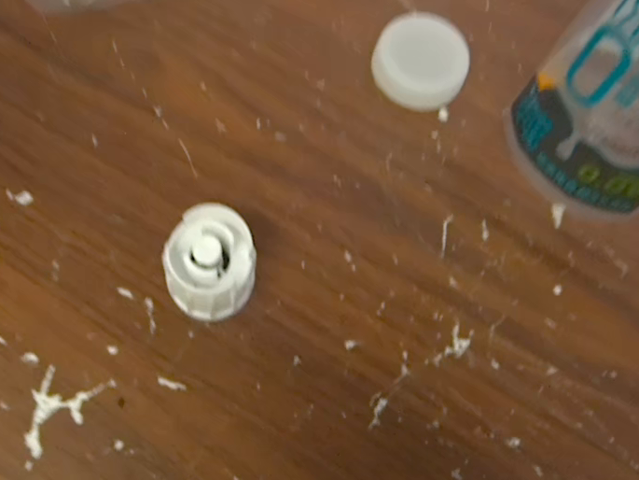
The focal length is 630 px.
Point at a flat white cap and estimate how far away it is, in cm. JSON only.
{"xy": [423, 63], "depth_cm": 28.5}
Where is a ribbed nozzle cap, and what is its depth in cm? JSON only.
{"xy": [208, 259], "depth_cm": 22.5}
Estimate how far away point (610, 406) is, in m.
0.229
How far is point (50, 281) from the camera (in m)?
0.241
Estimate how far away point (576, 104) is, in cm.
22.0
